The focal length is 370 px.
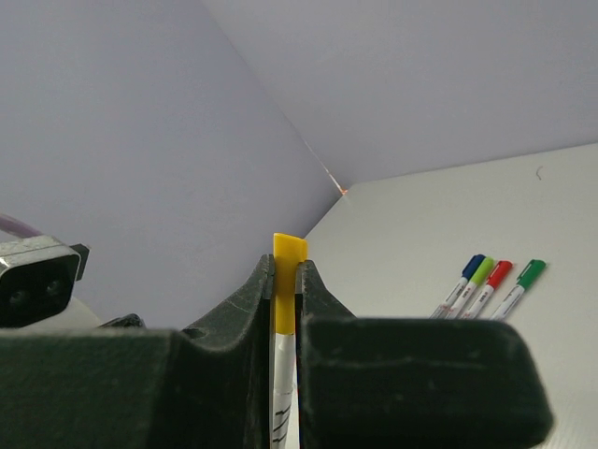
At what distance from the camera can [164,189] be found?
2.513 ft

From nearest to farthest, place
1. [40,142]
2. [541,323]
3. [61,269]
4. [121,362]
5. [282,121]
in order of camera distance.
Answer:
[121,362] → [61,269] → [541,323] → [40,142] → [282,121]

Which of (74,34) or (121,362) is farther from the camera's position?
(74,34)

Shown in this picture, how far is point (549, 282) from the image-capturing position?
1.279 ft

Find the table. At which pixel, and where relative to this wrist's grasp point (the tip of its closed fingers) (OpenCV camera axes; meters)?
(570,215), offset (0.325, -0.024, 0.293)

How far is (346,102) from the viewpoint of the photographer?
761 mm

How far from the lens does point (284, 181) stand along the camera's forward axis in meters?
0.922

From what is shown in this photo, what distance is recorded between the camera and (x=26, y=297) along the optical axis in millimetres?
188

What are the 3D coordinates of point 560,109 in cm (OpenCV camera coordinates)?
(35.7, -15.7, 51.0)

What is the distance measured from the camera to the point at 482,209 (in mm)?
555

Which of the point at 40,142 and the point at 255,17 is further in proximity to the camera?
the point at 255,17

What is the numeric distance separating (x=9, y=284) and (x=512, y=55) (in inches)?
23.45

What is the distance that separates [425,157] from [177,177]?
515 mm

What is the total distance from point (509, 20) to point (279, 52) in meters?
0.455

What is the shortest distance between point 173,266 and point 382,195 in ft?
1.551

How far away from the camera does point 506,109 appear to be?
1.830 ft

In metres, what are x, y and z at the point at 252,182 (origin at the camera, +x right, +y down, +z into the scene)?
(-0.127, -0.093, 0.875)

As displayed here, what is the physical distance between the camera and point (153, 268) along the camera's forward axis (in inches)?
29.58
